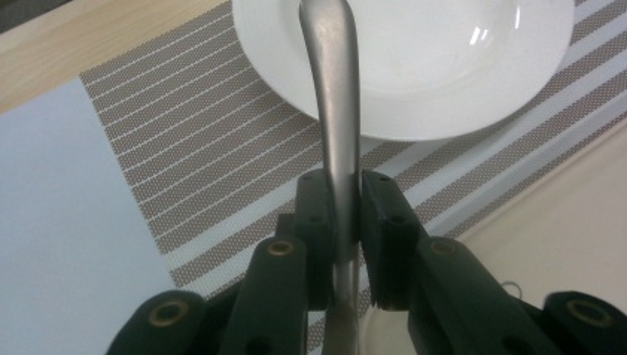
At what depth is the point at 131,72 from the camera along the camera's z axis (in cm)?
23.0

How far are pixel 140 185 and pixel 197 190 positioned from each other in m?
0.037

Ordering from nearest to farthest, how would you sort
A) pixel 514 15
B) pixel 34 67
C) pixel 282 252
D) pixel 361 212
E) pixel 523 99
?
1. pixel 282 252
2. pixel 361 212
3. pixel 523 99
4. pixel 514 15
5. pixel 34 67

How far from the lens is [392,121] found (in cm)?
17.8

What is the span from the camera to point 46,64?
258 mm

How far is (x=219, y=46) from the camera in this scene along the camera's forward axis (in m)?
0.233

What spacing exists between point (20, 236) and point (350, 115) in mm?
227

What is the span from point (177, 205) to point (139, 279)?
0.158 ft

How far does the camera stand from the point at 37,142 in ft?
0.712

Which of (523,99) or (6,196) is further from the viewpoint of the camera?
(6,196)

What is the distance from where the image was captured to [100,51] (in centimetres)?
25.9

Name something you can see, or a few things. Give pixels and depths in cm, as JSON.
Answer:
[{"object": "spoon", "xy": [335, 111], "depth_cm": 9.2}, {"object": "white plate", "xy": [444, 66], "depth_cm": 21.4}]

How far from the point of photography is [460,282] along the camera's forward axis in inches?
2.37

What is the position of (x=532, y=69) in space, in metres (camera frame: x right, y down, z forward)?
(0.125, -0.062, 0.184)

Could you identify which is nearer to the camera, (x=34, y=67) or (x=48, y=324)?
(x=48, y=324)

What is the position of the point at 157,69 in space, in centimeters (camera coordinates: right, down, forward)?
(-11.2, -7.7, 23.0)

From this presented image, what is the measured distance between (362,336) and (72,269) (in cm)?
17.5

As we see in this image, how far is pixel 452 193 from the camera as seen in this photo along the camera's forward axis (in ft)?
0.646
